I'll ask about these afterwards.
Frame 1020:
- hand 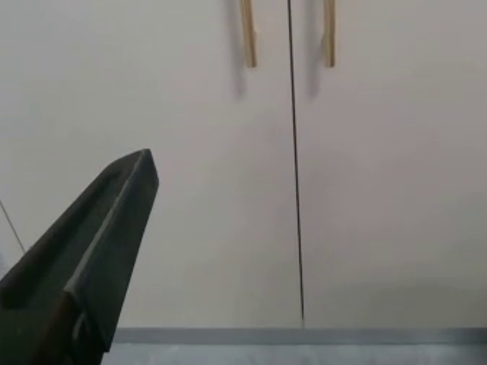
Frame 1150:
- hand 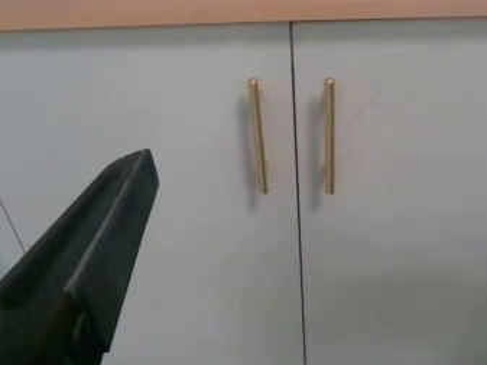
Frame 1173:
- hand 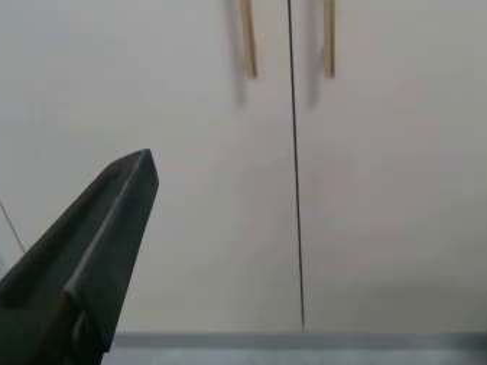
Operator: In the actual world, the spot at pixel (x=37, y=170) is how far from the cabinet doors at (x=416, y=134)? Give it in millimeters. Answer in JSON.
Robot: {"result_mm": 488}
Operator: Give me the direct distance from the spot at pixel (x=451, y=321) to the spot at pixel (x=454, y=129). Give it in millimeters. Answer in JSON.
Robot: {"result_mm": 355}
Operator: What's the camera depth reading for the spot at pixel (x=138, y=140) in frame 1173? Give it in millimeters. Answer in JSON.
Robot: {"result_mm": 599}
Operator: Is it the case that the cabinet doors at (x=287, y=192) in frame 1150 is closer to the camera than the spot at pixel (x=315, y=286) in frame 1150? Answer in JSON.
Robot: {"result": true}
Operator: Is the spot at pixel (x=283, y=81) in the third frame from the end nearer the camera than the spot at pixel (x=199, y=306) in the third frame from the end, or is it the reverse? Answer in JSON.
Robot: {"result": "spot at pixel (x=283, y=81) in the third frame from the end"}
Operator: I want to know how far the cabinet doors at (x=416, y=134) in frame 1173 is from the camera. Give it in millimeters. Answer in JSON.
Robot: {"result_mm": 548}
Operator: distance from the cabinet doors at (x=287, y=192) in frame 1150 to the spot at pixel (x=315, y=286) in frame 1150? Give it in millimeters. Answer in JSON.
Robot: {"result_mm": 182}
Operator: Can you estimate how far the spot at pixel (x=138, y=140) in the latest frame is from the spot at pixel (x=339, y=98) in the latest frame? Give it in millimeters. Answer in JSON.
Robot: {"result_mm": 251}
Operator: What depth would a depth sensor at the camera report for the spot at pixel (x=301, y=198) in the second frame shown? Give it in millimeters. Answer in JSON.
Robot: {"result_mm": 622}
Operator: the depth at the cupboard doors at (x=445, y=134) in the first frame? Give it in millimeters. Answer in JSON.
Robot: {"result_mm": 544}
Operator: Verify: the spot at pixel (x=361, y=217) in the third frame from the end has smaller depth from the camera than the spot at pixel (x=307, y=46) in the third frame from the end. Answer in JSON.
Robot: {"result": false}
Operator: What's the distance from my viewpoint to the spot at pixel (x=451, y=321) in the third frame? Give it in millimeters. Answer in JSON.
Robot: {"result_mm": 724}
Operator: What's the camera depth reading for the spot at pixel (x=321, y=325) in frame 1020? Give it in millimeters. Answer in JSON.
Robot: {"result_mm": 764}
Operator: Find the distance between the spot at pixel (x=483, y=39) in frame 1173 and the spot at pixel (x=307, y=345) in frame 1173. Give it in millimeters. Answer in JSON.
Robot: {"result_mm": 606}
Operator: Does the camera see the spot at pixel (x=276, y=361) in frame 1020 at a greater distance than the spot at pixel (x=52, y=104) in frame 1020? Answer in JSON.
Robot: {"result": true}
